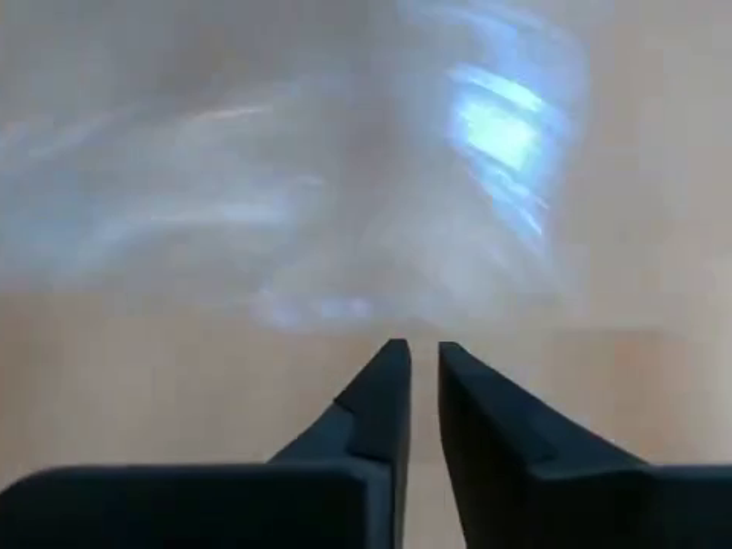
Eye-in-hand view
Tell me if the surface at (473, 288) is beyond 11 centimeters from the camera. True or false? true
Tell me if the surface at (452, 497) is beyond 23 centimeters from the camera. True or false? false
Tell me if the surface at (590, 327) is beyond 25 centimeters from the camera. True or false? false
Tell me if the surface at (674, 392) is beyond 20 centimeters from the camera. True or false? false
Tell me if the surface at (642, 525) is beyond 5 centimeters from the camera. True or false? false
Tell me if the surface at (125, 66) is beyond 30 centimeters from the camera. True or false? false
